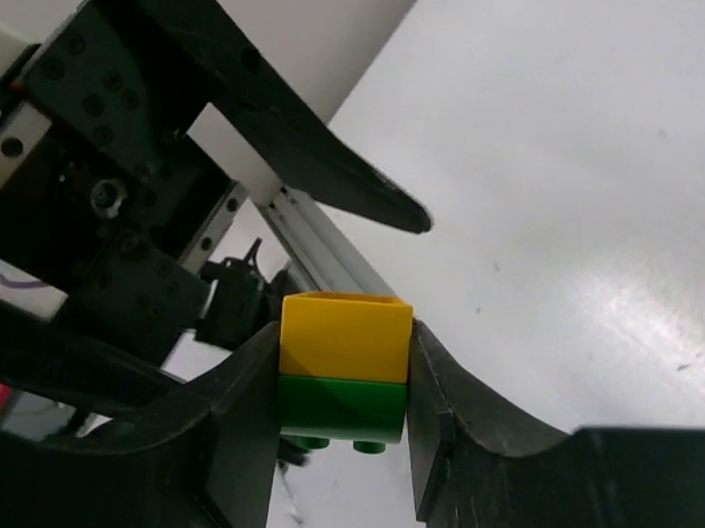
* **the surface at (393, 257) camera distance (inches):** 21.4
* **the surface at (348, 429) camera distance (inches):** 5.1
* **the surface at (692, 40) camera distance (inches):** 15.7
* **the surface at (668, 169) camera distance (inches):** 14.7
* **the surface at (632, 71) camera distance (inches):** 16.8
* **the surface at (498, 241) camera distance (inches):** 18.0
